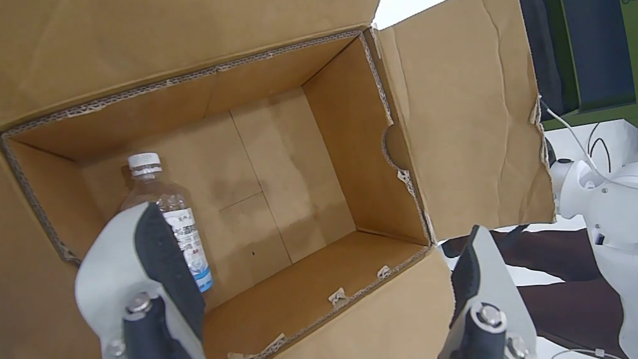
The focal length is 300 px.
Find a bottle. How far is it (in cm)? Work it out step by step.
Location: (152, 186)
Edge pixels: (131, 172), (210, 272)
Span in the image = sqrt((210 - 131)**2 + (272 - 172)**2) = 127 px
Actual span ~ 13.5 cm
Distance = focal length * actual span / span in the image = 300 * 13.5 / 127 = 31.9 cm
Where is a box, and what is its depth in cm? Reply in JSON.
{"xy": [194, 21], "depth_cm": 19.2}
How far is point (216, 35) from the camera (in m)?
0.208
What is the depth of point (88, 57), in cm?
17.2
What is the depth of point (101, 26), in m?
0.163
